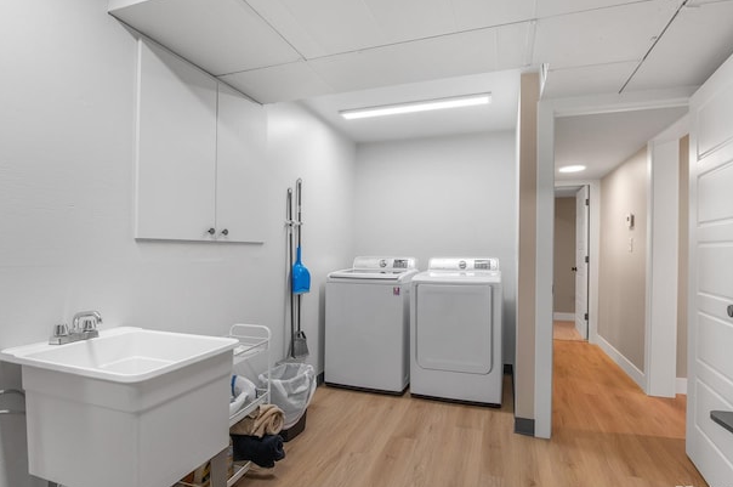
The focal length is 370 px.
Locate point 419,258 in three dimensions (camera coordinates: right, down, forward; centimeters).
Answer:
(57, 16, 403)

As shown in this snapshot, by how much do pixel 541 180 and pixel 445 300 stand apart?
1.15m

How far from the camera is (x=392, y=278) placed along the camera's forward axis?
3.16 m

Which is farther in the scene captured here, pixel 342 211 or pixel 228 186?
pixel 342 211

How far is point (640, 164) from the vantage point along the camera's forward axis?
11.4 feet

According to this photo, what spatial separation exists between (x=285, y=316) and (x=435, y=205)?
199 cm

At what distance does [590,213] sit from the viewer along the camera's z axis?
16.1 ft

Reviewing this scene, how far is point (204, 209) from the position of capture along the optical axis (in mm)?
1996

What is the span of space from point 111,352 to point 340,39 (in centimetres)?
163

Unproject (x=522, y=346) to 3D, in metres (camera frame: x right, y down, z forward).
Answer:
(1.02, 0.68, 2.46)

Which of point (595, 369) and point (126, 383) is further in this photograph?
point (595, 369)

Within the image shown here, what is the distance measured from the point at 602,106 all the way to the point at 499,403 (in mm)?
2191

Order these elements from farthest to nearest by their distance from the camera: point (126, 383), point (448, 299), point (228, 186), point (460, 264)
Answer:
point (460, 264), point (448, 299), point (228, 186), point (126, 383)

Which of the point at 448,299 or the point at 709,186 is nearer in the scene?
the point at 709,186

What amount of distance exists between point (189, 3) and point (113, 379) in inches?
55.1

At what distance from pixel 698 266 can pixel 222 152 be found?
267 centimetres

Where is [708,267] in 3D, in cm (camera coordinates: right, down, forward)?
(173, 12, 190)

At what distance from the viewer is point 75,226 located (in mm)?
1437

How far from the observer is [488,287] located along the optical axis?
290cm

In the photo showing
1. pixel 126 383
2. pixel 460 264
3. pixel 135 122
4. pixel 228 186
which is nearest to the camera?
pixel 126 383

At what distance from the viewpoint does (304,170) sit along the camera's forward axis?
3127mm

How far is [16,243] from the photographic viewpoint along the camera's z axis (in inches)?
49.2

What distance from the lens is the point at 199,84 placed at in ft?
6.49
